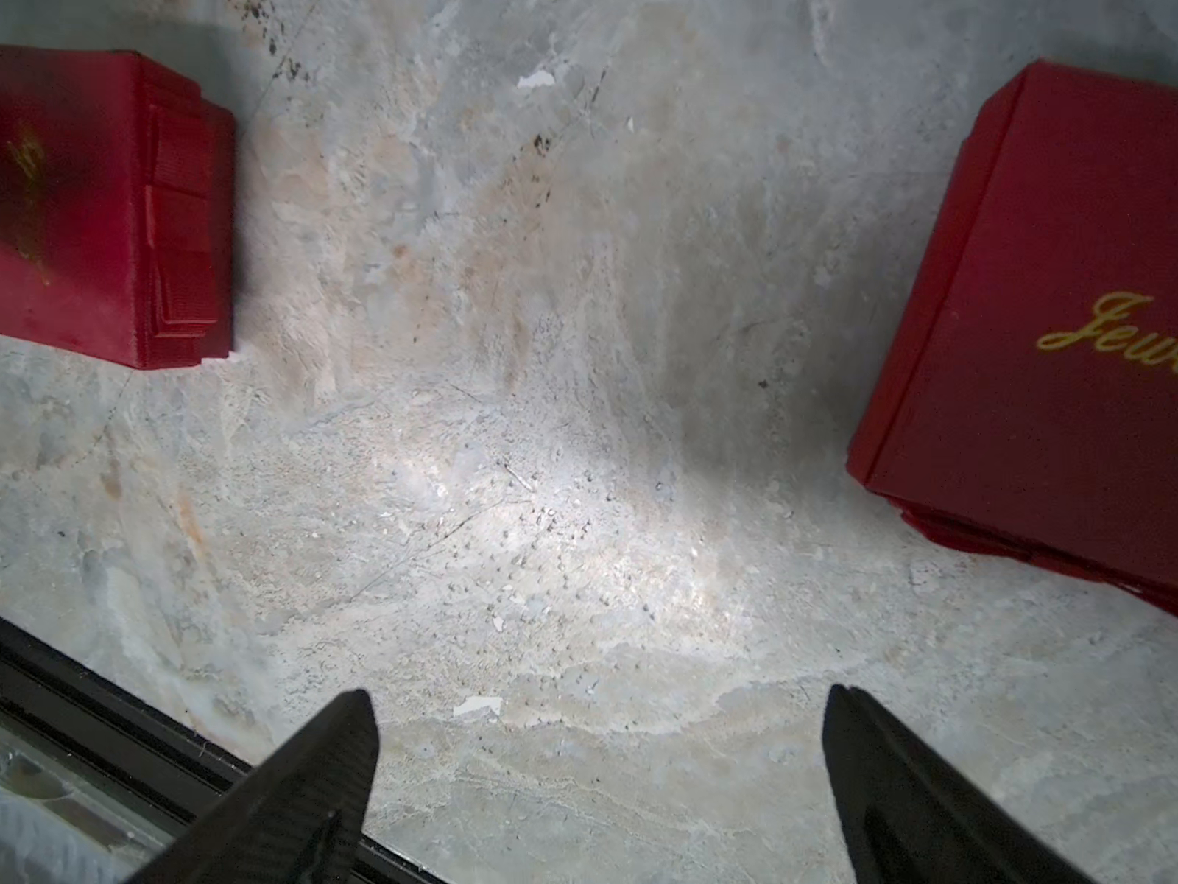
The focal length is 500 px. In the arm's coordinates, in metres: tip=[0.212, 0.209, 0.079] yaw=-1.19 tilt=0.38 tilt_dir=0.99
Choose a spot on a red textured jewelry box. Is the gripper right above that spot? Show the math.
Red textured jewelry box: pixel (1070, 434)
Going straight down, the gripper lands at: (642, 565)
Gap right in the picture ≈ 0.092 m
Gap up in the picture ≈ 0.050 m
Picture right, in the arm's axes = (cos(yaw), sin(yaw)) = (cos(-1.19), sin(-1.19)) = (0.372, -0.928)
Picture up, in the arm's axes = (-sin(yaw), cos(yaw)) = (0.928, 0.372)
Move = gap right × picture right + gap up × picture up = 0.092 × (0.372, -0.928) + 0.050 × (0.928, 0.372) = (0.081, -0.067) m
Target = tip + move = (0.212, 0.209) + (0.081, -0.067) = (0.293, 0.142) m
Distance to move = √(0.081² + (-0.067)²) = 0.105 m
Lined up (within 0.02 m)? 0.105 ≥ 0.02, so no
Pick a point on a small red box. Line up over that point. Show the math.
Small red box: pixel (93, 149)
Going straight down, the gripper lands at: (642, 565)
Gap right in the picture ≈ -0.160 m
Gap up in the picture ≈ 0.120 m
Picture right, in the arm's axes = (cos(yaw), sin(yaw)) = (cos(-1.19), sin(-1.19)) = (0.372, -0.928)
Picture up, in the arm's axes = (-sin(yaw), cos(yaw)) = (0.928, 0.372)
Move = gap right × picture right + gap up × picture up = -0.160 × (0.372, -0.928) + 0.120 × (0.928, 0.372) = (0.052, 0.193) m
Target = tip + move = (0.212, 0.209) + (0.052, 0.193) = (0.264, 0.402) m
Distance to move = √(0.052² + 0.193²) = 0.200 m
Lined up already (within 0.02 m)? 0.200 ≥ 0.02, so no
